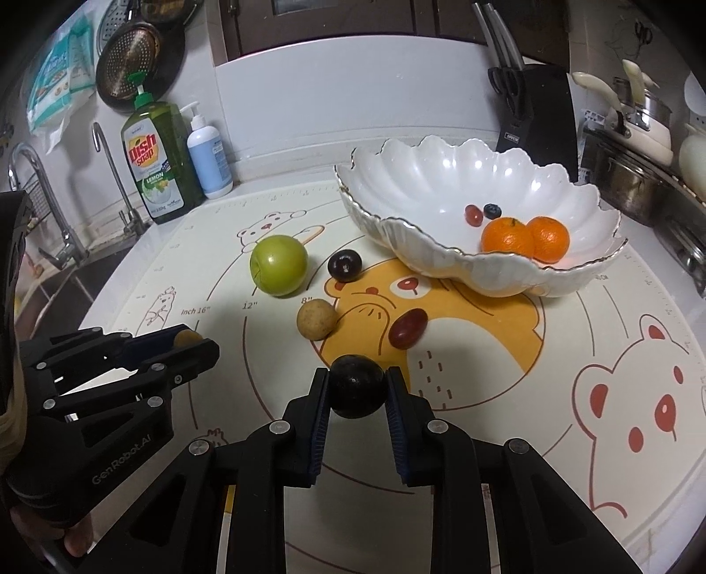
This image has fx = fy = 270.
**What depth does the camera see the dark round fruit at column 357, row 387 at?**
11 cm

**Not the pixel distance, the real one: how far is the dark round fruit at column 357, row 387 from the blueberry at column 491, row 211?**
25 cm

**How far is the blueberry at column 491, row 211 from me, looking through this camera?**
26 cm

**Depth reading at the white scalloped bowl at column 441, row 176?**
31 cm

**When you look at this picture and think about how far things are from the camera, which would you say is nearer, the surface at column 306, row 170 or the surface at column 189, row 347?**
The surface at column 189, row 347

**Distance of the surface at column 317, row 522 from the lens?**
10 cm

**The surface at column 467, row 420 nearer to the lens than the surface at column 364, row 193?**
Yes

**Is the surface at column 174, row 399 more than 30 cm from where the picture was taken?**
No

